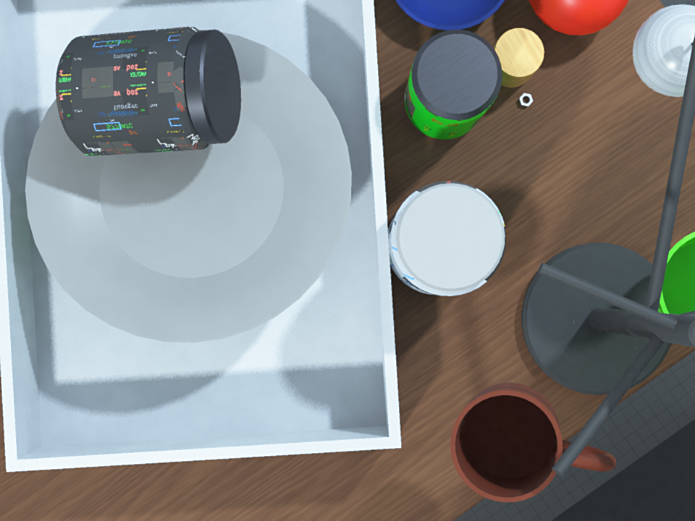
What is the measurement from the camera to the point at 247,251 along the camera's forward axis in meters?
0.91

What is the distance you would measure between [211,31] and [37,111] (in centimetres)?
21.1

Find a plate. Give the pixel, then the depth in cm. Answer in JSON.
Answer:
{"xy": [198, 213], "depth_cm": 91.1}

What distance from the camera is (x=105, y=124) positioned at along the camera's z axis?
836 mm

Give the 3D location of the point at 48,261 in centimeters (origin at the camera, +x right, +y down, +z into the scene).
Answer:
(-22.4, 0.1, 88.3)

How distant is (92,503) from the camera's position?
3.168 ft

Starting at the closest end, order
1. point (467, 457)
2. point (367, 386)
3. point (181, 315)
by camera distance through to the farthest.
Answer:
point (467, 457), point (181, 315), point (367, 386)

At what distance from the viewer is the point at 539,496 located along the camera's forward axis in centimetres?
190.9

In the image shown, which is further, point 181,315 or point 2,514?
point 2,514

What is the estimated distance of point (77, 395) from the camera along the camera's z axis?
96.4cm

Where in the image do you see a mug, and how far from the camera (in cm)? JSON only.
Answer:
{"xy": [513, 443], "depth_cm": 83.3}

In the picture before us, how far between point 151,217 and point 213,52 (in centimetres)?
14.8

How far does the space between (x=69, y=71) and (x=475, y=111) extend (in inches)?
11.48

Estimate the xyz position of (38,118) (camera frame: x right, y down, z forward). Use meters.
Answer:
(-0.255, -0.117, 0.969)

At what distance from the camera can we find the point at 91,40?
0.85m

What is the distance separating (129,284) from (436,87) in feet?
0.90

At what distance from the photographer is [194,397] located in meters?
0.96

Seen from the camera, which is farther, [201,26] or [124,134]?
[201,26]

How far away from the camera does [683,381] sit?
191.1 centimetres
